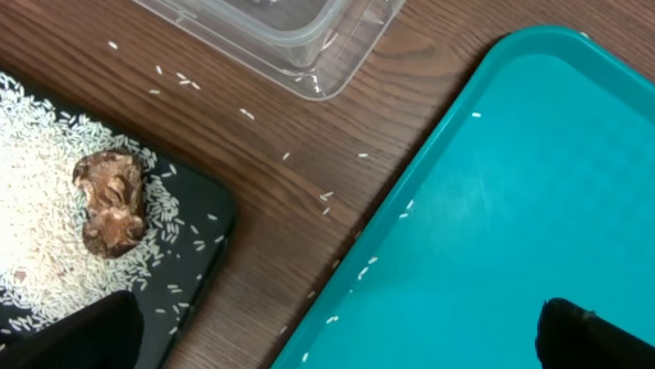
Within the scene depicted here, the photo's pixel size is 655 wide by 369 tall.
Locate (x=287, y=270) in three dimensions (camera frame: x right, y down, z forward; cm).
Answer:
(-2.6, 5.7, 28.0)

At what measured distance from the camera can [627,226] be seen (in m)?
0.276

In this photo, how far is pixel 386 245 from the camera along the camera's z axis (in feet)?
0.909

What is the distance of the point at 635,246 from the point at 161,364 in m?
0.329

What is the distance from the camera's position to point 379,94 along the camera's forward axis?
274mm

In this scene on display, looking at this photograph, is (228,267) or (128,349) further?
(228,267)

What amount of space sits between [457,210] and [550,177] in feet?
0.222

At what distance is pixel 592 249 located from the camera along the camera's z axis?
0.277 metres

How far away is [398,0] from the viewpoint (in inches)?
10.60

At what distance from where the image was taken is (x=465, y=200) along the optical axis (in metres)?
0.275

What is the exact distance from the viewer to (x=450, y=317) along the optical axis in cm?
27.9

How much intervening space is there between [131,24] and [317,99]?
5.20 inches

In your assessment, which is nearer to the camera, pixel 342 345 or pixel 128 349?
pixel 128 349

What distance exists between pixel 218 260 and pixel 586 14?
29.9 cm

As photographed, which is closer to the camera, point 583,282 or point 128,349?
point 128,349

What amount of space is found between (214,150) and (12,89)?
0.445ft

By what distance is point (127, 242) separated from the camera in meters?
0.260

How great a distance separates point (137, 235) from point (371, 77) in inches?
7.04

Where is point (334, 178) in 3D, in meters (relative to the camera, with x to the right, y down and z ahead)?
(0.005, -0.004, 0.277)

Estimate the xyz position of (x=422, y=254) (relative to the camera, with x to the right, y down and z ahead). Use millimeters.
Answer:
(64, 46, 277)

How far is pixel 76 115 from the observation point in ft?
0.892
